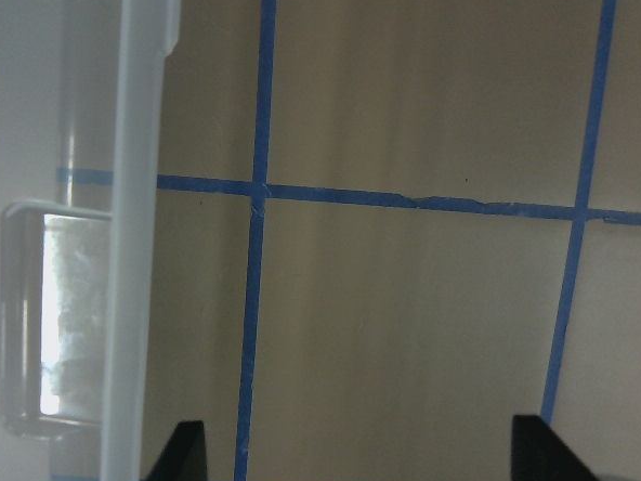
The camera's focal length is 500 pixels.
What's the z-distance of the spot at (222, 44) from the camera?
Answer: 337 millimeters
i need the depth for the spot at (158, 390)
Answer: 376 millimeters
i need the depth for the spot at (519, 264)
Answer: 374 millimeters
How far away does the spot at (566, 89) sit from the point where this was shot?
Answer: 355 millimeters
